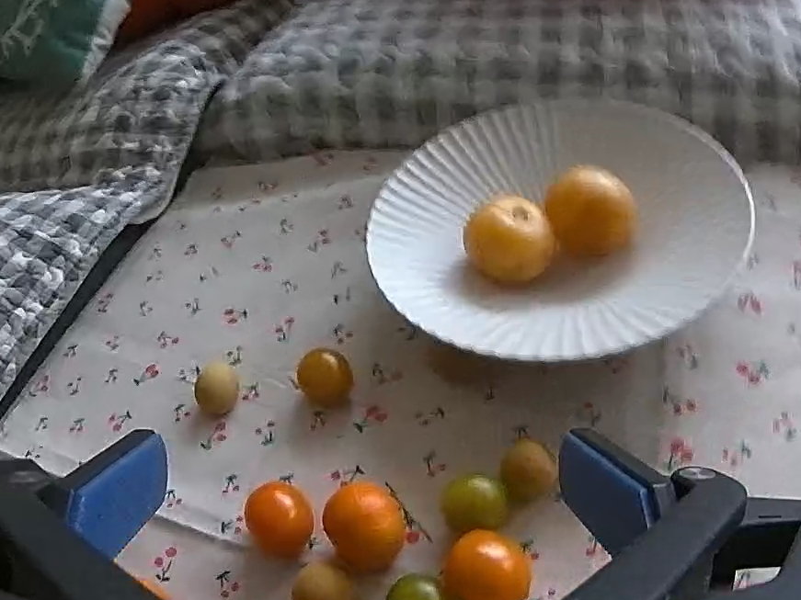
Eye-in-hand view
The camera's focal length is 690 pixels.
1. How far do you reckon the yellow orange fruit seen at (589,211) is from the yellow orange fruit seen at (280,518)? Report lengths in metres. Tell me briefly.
Somewhere around 0.218 m.
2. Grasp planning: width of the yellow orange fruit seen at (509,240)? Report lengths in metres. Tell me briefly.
I'd estimate 0.049 m.
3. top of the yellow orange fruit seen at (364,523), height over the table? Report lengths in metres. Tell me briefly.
Its top is 0.034 m up.
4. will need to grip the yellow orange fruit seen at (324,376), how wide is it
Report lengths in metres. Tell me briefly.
Just about 0.029 m.
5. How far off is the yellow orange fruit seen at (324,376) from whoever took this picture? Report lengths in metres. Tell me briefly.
It's roughly 0.344 m from the lens.
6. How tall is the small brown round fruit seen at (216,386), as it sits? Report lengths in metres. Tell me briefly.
I'd say 0.019 m.
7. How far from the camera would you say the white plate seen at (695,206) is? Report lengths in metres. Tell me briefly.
Estimated at 0.342 m.
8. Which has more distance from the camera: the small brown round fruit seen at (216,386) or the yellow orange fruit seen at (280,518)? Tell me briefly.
The small brown round fruit lies farther out.
